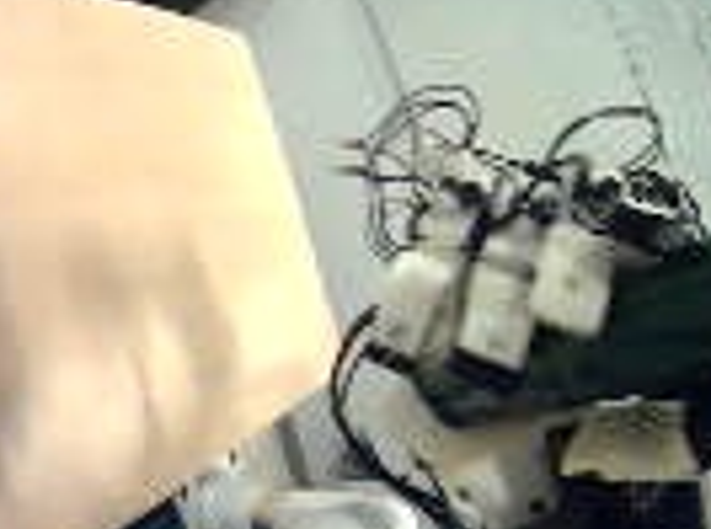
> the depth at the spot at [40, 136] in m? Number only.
0.390
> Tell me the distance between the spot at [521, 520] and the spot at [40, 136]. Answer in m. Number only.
0.574
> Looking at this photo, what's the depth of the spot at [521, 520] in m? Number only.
0.120
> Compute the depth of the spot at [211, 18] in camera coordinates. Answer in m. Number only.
1.402
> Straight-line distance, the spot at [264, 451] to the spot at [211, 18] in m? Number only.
1.746
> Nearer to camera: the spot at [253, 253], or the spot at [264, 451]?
spot at [253, 253]
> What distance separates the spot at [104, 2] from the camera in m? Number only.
0.510
